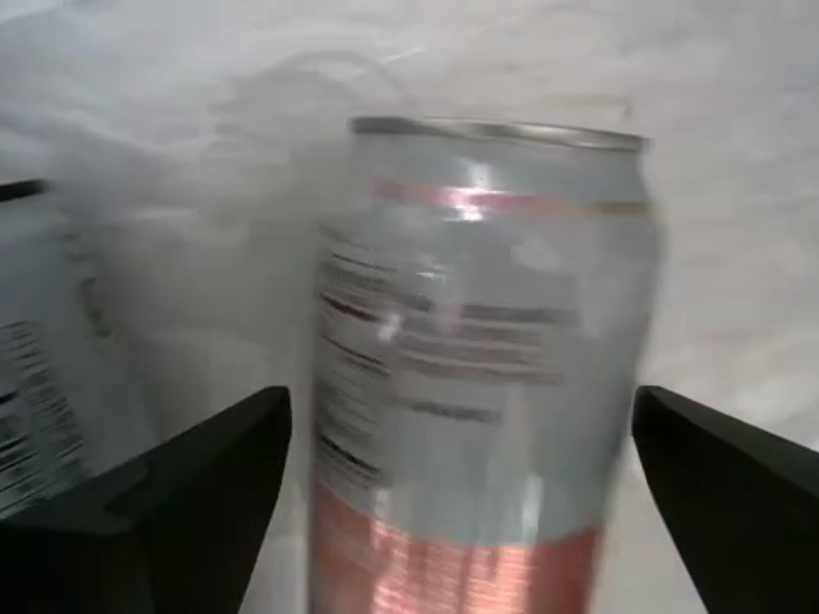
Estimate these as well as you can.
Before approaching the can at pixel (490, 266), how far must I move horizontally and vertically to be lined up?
Shift 3 mm to the right and 33 mm up.
